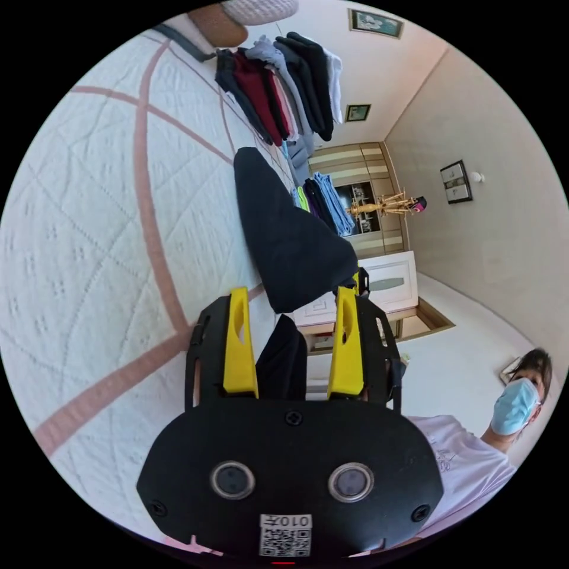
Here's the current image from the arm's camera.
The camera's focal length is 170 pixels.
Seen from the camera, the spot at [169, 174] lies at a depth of 0.110 m.
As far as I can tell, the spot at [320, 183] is 0.905 m from the camera.
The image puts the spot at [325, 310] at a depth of 3.089 m.
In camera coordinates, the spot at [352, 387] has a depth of 0.061 m.
